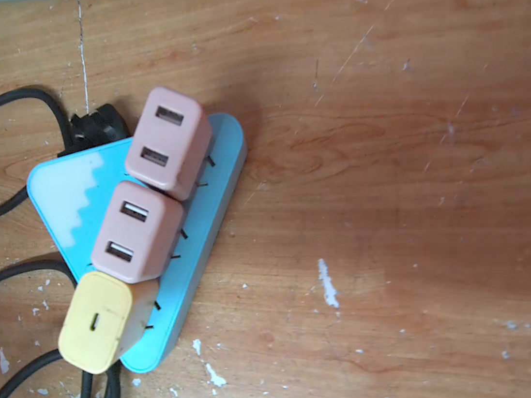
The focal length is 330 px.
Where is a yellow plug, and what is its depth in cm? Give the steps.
Location: (107, 317)
Edges: (88, 372), (120, 280)
Size in pixels = sqrt((120 - 88)^2 + (372 - 280)^2) = 97 px
Physical size: about 4.3 cm
Depth = focal length * physical size / size in pixels = 330 * 4.3 / 97 = 14.6 cm
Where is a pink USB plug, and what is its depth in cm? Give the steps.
Location: (172, 138)
Edges: (135, 130), (204, 156)
Size in pixels = sqrt((204 - 135)^2 + (156 - 130)^2) = 74 px
Physical size: about 3.3 cm
Depth = focal length * physical size / size in pixels = 330 * 3.3 / 74 = 14.7 cm
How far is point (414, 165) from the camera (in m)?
0.185
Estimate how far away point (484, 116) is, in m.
0.177
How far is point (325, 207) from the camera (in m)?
0.197
